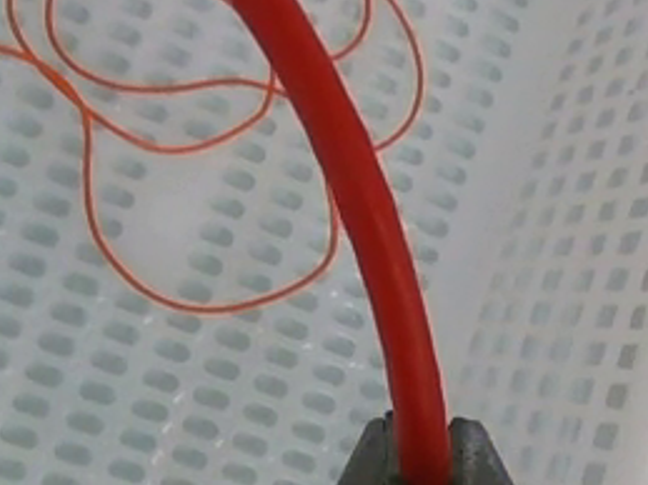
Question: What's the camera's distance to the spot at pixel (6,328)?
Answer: Its depth is about 28.8 cm.

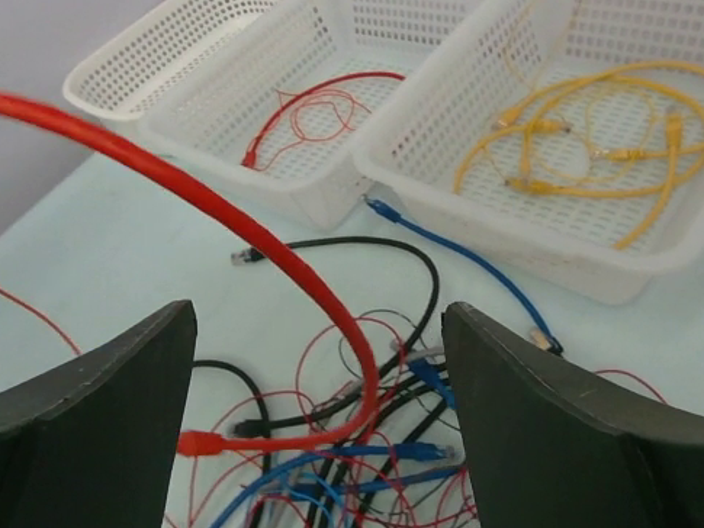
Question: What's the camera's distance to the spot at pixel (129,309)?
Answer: Its depth is about 56.0 cm.

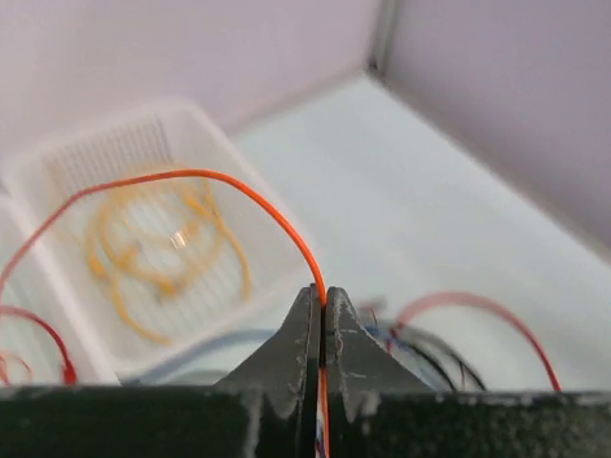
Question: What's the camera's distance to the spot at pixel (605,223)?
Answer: Its depth is about 79.7 cm.

